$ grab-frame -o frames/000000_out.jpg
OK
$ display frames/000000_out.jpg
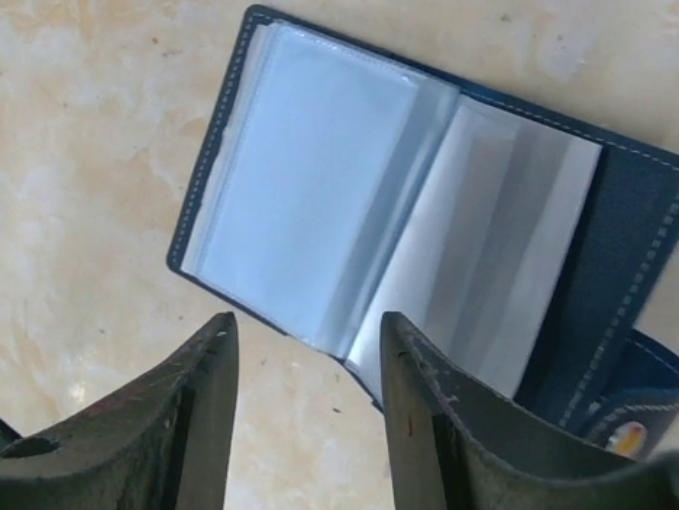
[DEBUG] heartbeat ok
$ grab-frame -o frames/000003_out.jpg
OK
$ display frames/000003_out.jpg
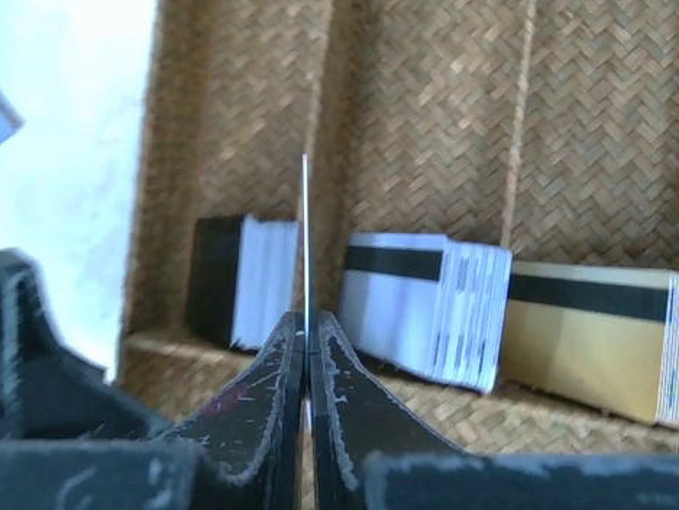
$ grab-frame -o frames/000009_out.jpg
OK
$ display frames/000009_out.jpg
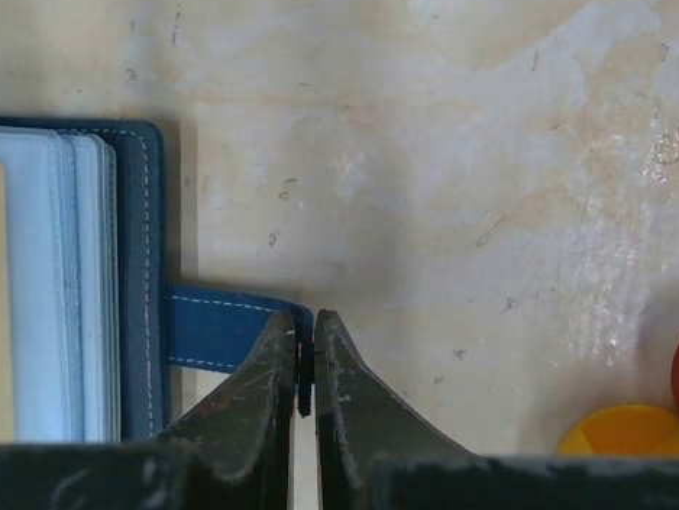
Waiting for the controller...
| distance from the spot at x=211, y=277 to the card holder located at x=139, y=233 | 22 mm |
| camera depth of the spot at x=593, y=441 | 148 mm |
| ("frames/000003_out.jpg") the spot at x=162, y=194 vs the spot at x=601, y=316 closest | The spot at x=601, y=316 |
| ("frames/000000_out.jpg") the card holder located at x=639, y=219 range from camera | 136 mm |
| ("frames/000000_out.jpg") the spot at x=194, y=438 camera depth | 90 mm |
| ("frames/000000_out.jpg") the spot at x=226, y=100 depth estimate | 224 mm |
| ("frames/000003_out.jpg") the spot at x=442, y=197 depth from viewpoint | 314 mm |
